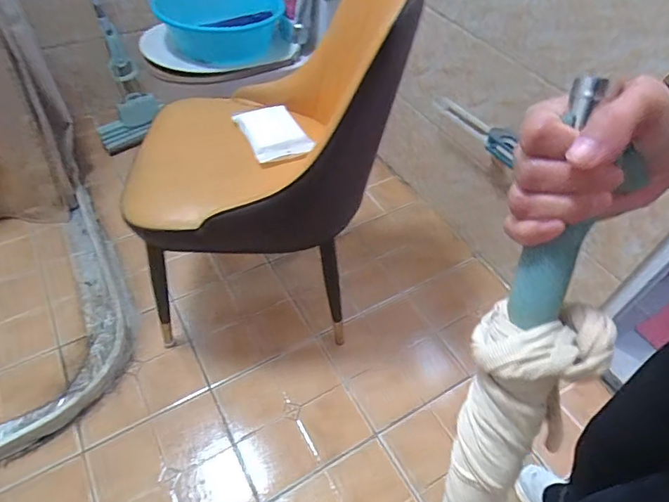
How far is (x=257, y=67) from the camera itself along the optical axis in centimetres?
128.8

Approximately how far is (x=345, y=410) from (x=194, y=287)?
56.5 cm

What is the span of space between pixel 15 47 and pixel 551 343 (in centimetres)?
157.6

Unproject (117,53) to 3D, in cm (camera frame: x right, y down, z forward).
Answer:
(-68.5, -62.3, 140.5)

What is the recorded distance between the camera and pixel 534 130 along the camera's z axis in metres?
0.234

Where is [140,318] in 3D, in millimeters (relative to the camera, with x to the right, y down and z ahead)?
(-538, 186, 1236)

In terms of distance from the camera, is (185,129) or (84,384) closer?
(185,129)

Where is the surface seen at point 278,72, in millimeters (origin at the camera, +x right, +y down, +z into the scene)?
(-168, -537, 1339)

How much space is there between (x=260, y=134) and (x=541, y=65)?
65.3 cm

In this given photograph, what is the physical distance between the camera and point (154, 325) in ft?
3.997

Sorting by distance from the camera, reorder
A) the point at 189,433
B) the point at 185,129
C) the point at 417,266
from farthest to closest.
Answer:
the point at 417,266
the point at 189,433
the point at 185,129

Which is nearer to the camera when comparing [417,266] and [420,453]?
[420,453]

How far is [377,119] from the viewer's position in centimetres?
76.5

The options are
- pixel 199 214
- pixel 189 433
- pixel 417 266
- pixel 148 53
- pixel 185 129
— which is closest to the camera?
pixel 199 214

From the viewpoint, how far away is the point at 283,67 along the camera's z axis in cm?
134.8

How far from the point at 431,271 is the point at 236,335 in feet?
2.089

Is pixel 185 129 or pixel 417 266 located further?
pixel 417 266

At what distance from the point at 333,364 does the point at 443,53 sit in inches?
35.83

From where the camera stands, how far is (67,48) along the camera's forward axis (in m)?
1.347

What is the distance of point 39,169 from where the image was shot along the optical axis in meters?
1.305

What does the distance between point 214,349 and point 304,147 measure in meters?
0.593

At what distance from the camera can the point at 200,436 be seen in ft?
3.470

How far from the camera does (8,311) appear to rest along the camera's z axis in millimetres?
1206
